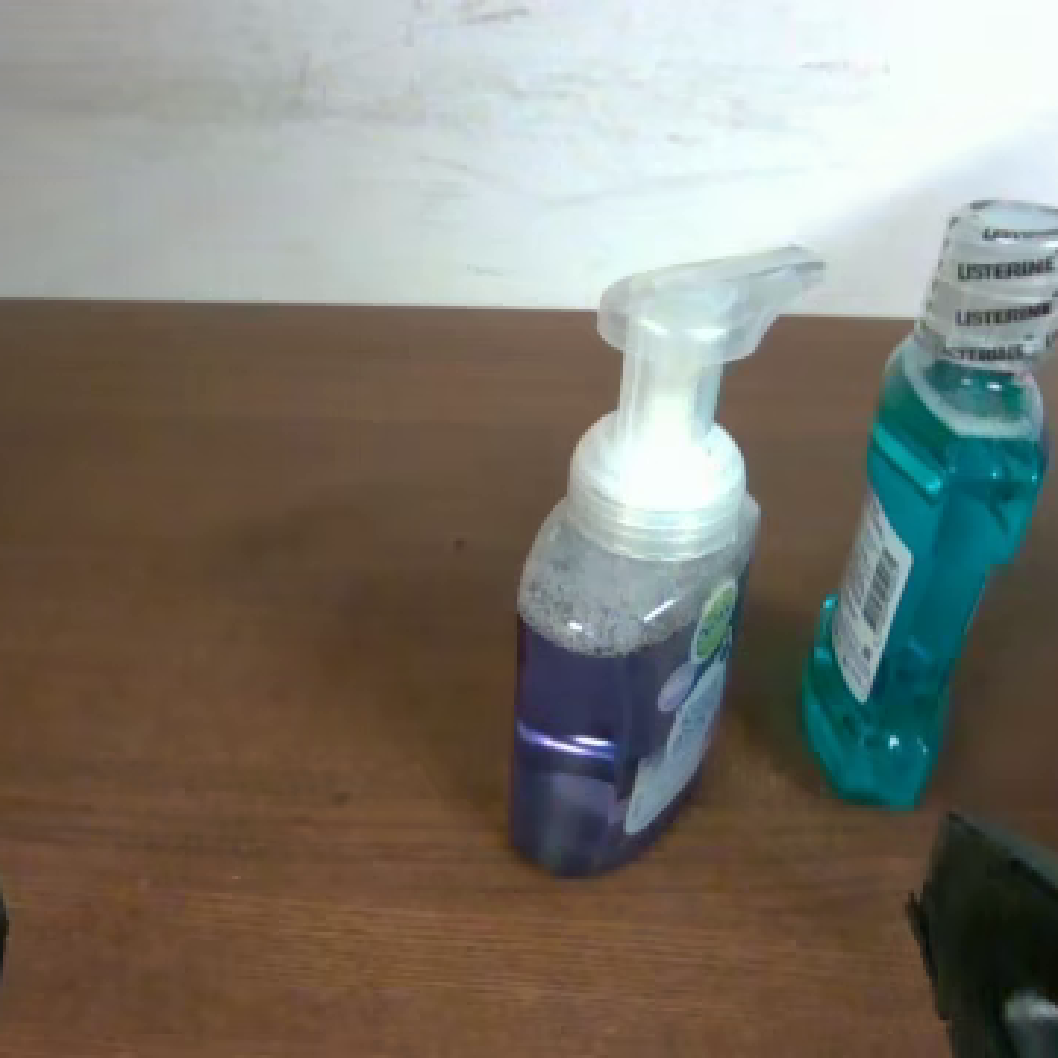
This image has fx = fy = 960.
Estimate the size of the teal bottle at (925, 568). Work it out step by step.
Physical size ≈ 17.2 cm
Endpoints: (863, 801), (1023, 205)
Size in pixels = √((1023 − 863)² + (801 − 205)²) = 617 px
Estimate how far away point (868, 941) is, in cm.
25.5
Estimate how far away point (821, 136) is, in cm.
54.7
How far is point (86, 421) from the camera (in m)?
0.50
